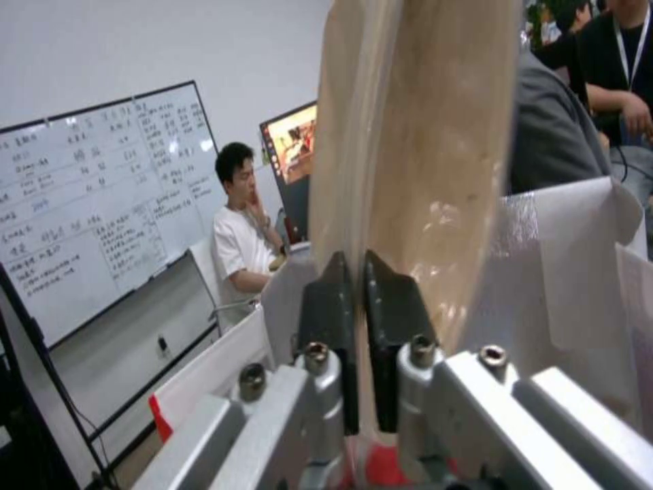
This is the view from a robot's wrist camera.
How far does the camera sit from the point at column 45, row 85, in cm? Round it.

196 cm.

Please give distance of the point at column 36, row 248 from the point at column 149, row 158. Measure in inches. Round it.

30 in.

